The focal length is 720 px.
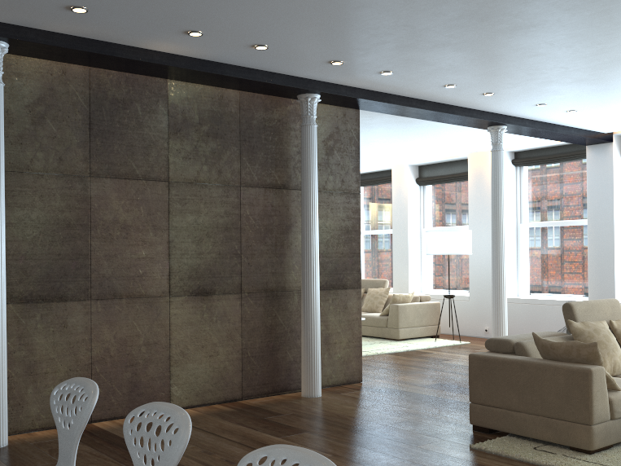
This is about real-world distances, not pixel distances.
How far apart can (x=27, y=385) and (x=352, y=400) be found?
289 cm

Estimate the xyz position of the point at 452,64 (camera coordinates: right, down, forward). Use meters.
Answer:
(1.24, -1.46, 6.38)

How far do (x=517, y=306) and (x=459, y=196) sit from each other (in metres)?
2.33

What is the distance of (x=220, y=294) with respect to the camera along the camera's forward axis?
6.58 meters

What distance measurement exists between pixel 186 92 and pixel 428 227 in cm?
764

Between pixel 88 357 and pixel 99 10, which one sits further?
pixel 88 357

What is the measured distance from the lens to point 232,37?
5461mm

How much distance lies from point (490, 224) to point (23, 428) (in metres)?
8.30

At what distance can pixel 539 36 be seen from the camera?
18.4ft

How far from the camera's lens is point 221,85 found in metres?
6.56

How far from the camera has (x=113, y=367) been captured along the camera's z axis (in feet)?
19.3

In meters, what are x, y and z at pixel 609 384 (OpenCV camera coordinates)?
(2.05, 1.04, 5.02)

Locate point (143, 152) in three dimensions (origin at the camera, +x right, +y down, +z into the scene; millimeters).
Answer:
(-1428, -686, 6139)

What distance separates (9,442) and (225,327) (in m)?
2.13

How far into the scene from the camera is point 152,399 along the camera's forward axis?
20.0 feet

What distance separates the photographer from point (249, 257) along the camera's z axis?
22.3ft

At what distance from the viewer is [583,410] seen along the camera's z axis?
15.8ft

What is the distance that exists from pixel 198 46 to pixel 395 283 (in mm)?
8416

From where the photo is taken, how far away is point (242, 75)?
20.7 feet

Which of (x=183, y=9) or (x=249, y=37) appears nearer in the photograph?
(x=183, y=9)

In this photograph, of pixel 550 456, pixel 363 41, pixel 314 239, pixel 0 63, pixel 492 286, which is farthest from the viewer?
pixel 492 286

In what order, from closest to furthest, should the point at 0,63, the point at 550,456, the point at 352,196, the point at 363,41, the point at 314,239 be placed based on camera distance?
1. the point at 550,456
2. the point at 0,63
3. the point at 363,41
4. the point at 314,239
5. the point at 352,196

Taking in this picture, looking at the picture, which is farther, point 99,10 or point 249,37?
point 249,37
